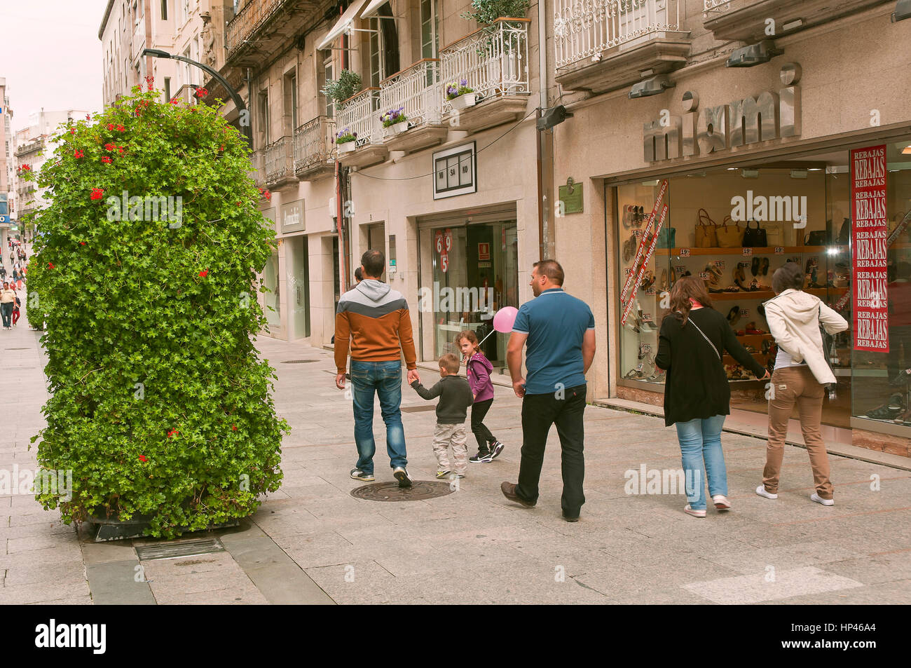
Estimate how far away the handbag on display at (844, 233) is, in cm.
1010.9
